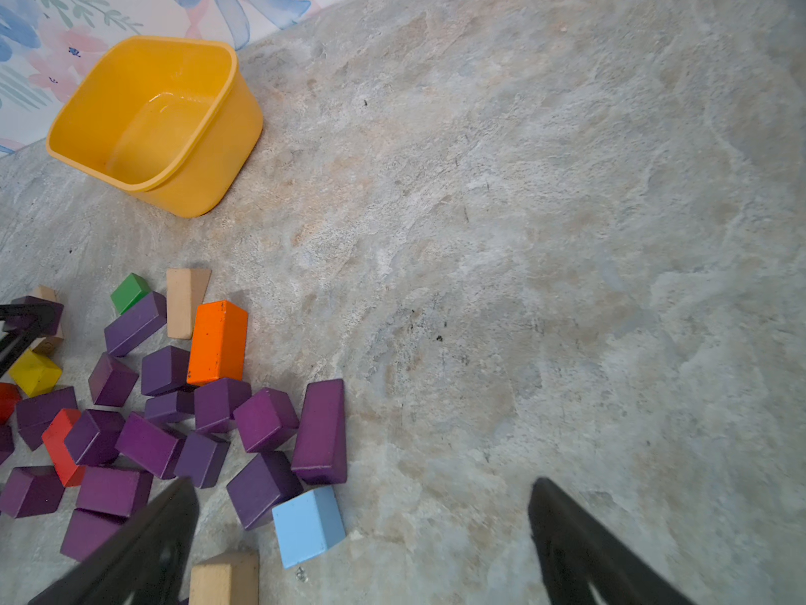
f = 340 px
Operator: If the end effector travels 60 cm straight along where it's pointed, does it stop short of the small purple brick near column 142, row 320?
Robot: No.
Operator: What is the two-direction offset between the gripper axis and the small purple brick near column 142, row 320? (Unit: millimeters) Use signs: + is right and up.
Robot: -231, -80
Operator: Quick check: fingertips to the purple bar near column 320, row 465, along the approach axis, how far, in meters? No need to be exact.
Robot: 0.10
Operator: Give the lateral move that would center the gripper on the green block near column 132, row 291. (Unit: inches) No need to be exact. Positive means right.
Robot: -10
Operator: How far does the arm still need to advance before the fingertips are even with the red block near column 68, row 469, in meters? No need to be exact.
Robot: 0.15
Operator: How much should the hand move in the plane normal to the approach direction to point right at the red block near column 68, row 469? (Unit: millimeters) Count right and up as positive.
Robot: -277, -178
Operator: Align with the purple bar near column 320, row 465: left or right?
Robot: left
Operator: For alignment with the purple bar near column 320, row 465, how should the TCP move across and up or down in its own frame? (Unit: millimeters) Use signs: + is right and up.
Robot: -36, -111
